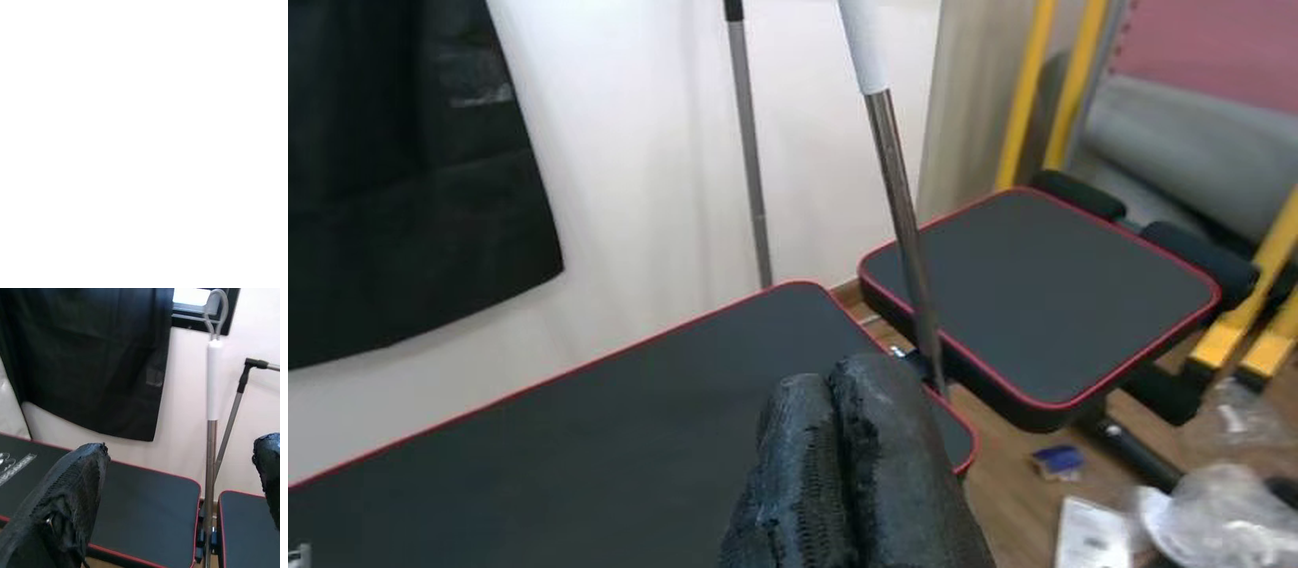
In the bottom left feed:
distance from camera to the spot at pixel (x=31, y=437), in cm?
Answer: Somewhere near 126 centimetres.
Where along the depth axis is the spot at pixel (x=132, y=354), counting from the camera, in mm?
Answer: Depth: 885 millimetres.
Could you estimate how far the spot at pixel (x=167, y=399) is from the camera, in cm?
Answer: About 97 centimetres.
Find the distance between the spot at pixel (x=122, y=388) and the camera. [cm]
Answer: 95 centimetres or so.
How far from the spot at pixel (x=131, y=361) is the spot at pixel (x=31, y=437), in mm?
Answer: 706 millimetres or so.
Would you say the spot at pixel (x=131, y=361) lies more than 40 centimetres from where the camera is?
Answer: yes
